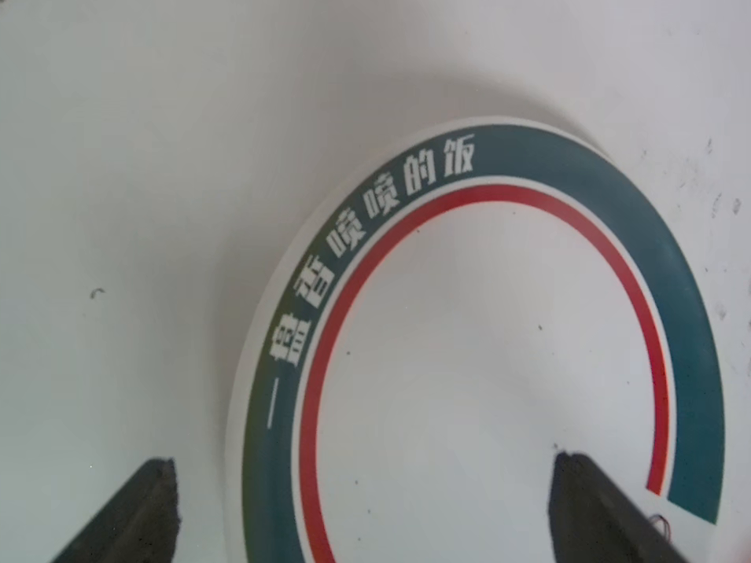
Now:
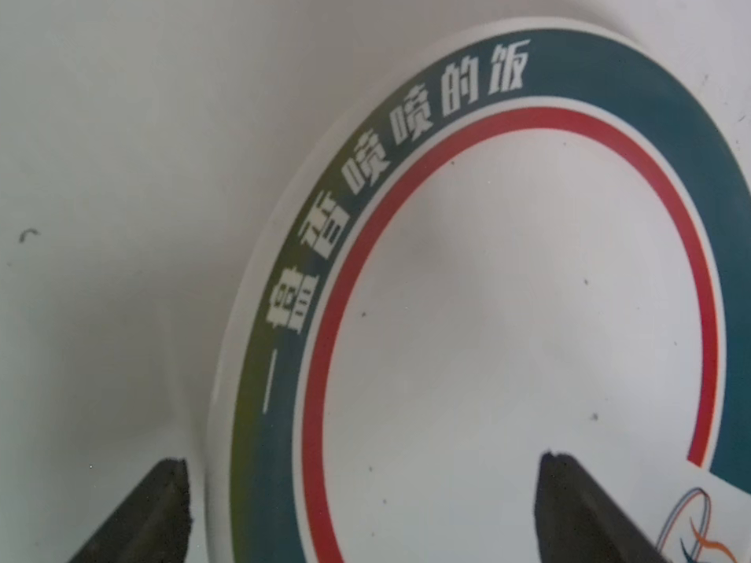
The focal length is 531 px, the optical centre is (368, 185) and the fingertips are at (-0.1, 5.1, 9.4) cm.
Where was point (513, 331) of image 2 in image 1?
[480, 368]
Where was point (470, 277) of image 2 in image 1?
[439, 324]
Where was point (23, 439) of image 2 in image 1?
[87, 448]
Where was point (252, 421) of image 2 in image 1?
[258, 436]
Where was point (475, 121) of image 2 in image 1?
[436, 197]
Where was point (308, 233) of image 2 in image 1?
[301, 287]
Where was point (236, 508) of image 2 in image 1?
[246, 509]
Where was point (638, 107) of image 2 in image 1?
[577, 184]
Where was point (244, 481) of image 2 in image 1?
[253, 487]
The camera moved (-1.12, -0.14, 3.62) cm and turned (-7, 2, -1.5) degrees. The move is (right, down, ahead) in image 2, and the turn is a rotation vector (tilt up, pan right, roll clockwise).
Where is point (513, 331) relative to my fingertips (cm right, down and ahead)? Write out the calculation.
In image 1: (480, 368)
Lens distortion: small
Without the rotation = (480, 368) rotated by (7, -2, 1.5) degrees = (454, 300)
Disparity in x = 454 - 513 = -59 px
Pixels from centre = 454 - 368 = 86 px
Depth = (focal length * move right - pixels from centre * move ahead) / disparity = (531 * (-1.12) - 86 * 3.62) / (-59) = (-594.72 - 311.32) / (-59) = -906.04 / (-59) = 15.4 cm
Right of the camera ≈ 4.2 cm
Down from the camera ≈ 4.0 cm
From the fingertips = (right, down, depth) - fingertips = (4.2, 4.0, 15.4) - (-0.1, 5.1, 9.4) = (4.3, -1.1, 6.0) cm
If I closed now, would that point be between the fingertips? no
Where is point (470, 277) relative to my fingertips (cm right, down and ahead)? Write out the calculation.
In image 1: (439, 324)
Lens distortion: small
Without the rotation = (439, 324) rotated by (7, -2, 1.5) degrees = (416, 258)
Disparity in x = 416 - 470 = -54 px
Pixels from centre = 416 - 368 = 48 px
Depth = (focal length * move right - pixels from centre * move ahead) / disparity = (531 * (-1.12) - 48 * 3.62) / (-54) = (-594.72 - 173.76) / (-54) = -768.48 / (-54) = 14.2 cm
Right of the camera ≈ 2.7 cm
Down from the camera ≈ 2.3 cm
From the fingertips = (right, down, depth) - fingertips = (2.7, 2.3, 14.2) - (-0.1, 5.1, 9.4) = (2.8, -2.8, 4.8) cm
If I closed now, would that point be between the fingertips? no
